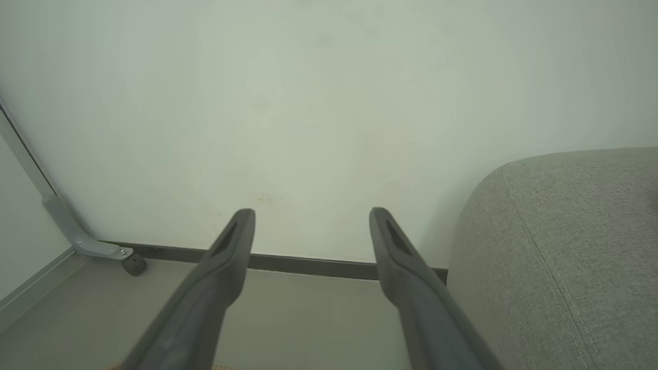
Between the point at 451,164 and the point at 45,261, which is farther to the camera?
the point at 45,261

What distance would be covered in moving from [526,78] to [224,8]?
437mm

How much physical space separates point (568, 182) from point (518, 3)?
0.733 ft

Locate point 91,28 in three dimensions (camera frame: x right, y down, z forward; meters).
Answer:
(-0.422, -0.279, 0.514)

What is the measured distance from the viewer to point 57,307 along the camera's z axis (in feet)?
2.25

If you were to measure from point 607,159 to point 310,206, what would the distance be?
44.3 centimetres

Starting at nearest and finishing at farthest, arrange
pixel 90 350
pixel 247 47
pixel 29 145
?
pixel 247 47 → pixel 90 350 → pixel 29 145

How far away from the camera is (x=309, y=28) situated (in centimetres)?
43.2

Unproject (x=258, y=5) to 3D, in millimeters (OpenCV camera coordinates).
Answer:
(-102, -258, 433)

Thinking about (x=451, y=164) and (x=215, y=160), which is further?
(x=215, y=160)

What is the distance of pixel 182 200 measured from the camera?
0.67 m

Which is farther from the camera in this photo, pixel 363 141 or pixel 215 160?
pixel 215 160

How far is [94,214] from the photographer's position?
0.79m

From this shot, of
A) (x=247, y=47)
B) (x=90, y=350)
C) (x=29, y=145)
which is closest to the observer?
(x=247, y=47)

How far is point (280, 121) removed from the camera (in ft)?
1.69

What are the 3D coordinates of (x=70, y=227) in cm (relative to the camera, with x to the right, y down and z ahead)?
(-72.2, 11.7, 77.1)

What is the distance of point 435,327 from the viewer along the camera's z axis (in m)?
0.07

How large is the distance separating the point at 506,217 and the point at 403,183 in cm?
21.9

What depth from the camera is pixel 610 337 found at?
161 mm

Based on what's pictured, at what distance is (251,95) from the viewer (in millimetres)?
503

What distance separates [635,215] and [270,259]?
0.63 meters

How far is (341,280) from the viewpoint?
2.144 feet

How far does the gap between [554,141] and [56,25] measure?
2.842ft
